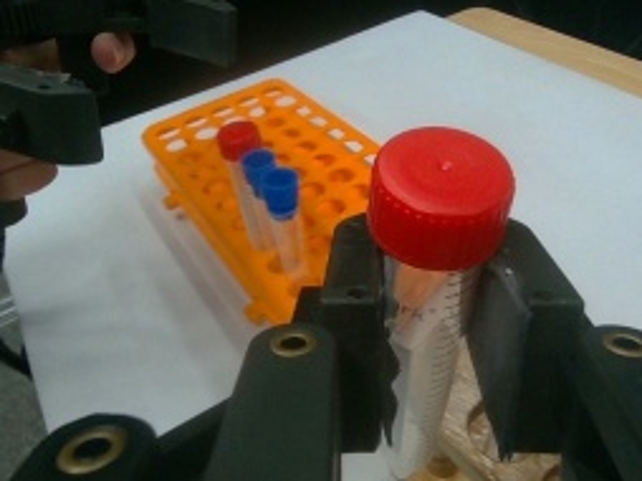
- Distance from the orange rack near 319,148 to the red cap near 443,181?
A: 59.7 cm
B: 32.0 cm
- B: 32.0 cm
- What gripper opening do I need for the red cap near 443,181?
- 1.6 cm
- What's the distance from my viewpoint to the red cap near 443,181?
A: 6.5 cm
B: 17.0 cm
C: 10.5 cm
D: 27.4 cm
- A: 6.5 cm
